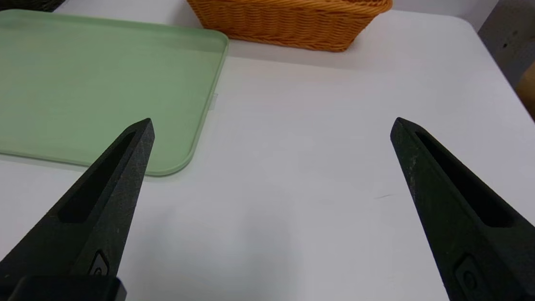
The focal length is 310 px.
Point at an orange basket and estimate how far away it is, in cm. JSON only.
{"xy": [313, 18], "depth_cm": 41.3}
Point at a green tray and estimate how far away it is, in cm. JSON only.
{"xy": [51, 78], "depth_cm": 40.0}
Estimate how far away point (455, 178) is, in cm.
8.8
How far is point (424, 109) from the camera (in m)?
0.390
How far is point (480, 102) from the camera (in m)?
0.403
